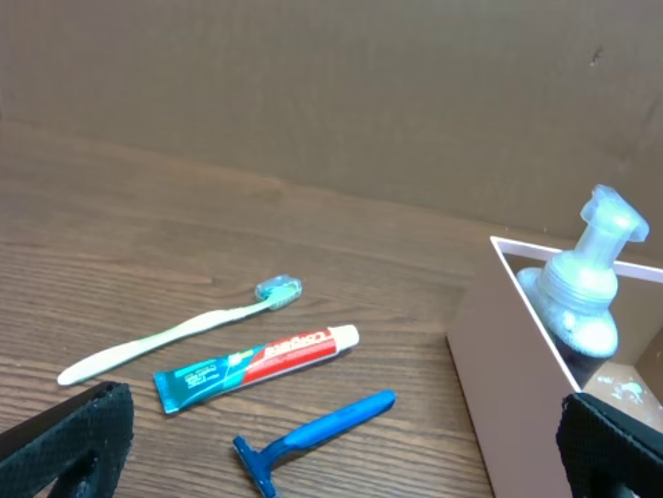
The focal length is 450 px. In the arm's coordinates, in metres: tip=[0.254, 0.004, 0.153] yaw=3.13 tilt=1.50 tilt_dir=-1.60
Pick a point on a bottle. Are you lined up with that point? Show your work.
Bottle: pixel (571, 289)
Where the gripper would land, going straight down: below the image
Gap right in the image ≈ 0.150 m
Gap up in the image ≈ 0.154 m
Image right, in the arm's axes = (cos(yaw), sin(yaw)) = (cos(3.13), sin(3.13)) = (-1.000, 0.012)
Image up, in the arm's axes = (-sin(yaw), cos(yaw)) = (-0.012, -1.000)
Move = gap right × image right + gap up × image up = 0.150 × (-1.000, 0.012) + 0.154 × (-0.012, -1.000) = (-0.152, -0.152) m
Goal = tip + move = (0.254, 0.004) + (-0.152, -0.152) = (0.102, -0.148) m
Distance to move = √((-0.152)² + (-0.152)²) = 0.215 m
Lined up (within 0.02 m)? 0.215 ≥ 0.02, so no
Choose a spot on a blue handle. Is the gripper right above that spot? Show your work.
Blue handle: pixel (362, 410)
Where the gripper would land, going straight down: below the image
Gap right in the image ≈ 0.049 m
Gap up in the image ≈ 0.136 m
Image right, in the arm's axes = (cos(yaw), sin(yaw)) = (cos(3.13), sin(3.13)) = (-1.000, 0.012)
Image up, in the arm's axes = (-sin(yaw), cos(yaw)) = (-0.012, -1.000)
Move = gap right × image right + gap up × image up = 0.049 × (-1.000, 0.012) + 0.136 × (-0.012, -1.000) = (-0.051, -0.135) m
Goal = tip + move = (0.254, 0.004) + (-0.051, -0.135) = (0.203, -0.131) m
Distance to move = √((-0.051)² + (-0.135)²) = 0.144 m
Lined up (within 0.02 m)? 0.144 ≥ 0.02, so no
